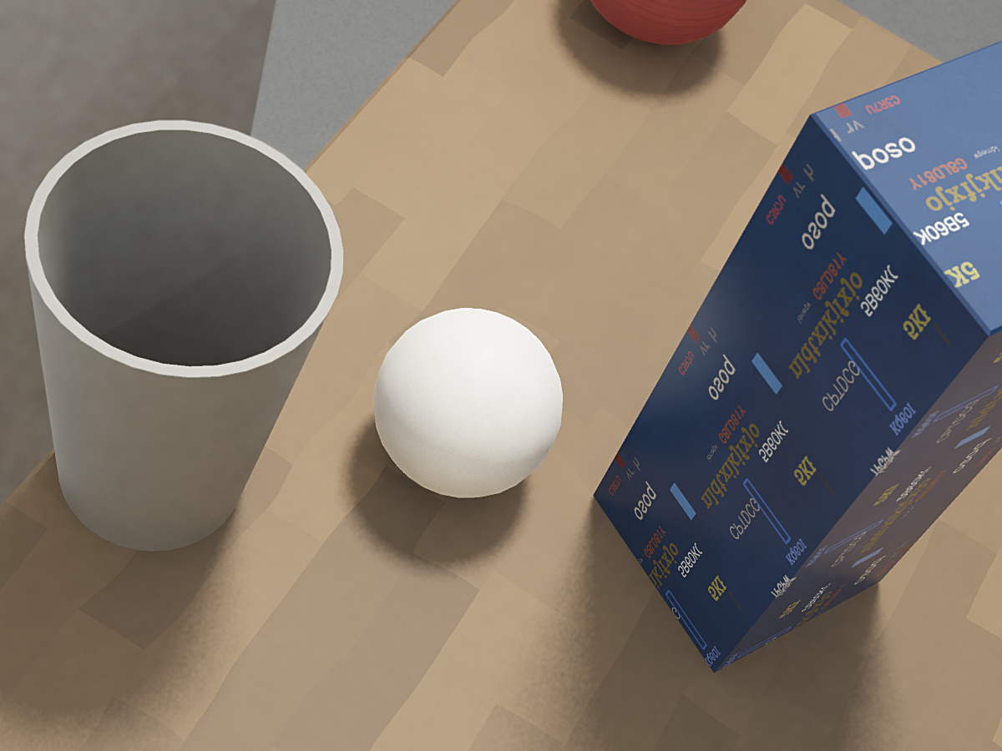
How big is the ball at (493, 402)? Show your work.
True span: about 5.5 cm
Edge pixels: (373, 402), (562, 402)
Span in the image = 562 - 373 = 189 px
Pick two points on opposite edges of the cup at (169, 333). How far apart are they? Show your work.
True span: about 7.5 cm
Edge pixels: (40, 353), (329, 310)
Span in the image = sqrt((329 - 40)^2 + (353 - 310)^2) = 292 px
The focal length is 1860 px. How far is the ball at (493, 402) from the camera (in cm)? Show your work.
Distance = focal length * true span / span in the image = 1860 * 5.5 / 189 = 54.1 cm
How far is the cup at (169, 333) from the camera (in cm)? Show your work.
Distance = focal length * true span / span in the image = 1860 * 7.5 / 292 = 47.8 cm
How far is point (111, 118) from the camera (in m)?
0.81
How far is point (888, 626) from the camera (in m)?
0.58
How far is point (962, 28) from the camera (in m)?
1.72
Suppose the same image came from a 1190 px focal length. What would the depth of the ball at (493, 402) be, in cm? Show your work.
Distance = focal length * true span / span in the image = 1190 * 5.5 / 189 = 34.6 cm
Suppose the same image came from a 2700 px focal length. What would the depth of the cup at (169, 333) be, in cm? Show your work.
Distance = focal length * true span / span in the image = 2700 * 7.5 / 292 = 69.3 cm
